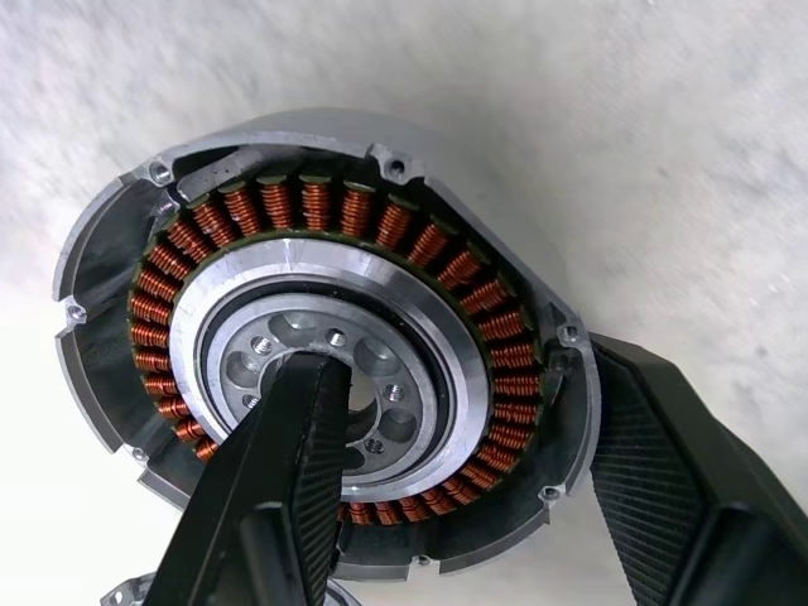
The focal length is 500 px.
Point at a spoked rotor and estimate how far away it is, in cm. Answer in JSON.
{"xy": [316, 210], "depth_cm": 7.5}
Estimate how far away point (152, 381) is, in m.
0.097
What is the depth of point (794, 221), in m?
0.083
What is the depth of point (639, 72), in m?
0.080
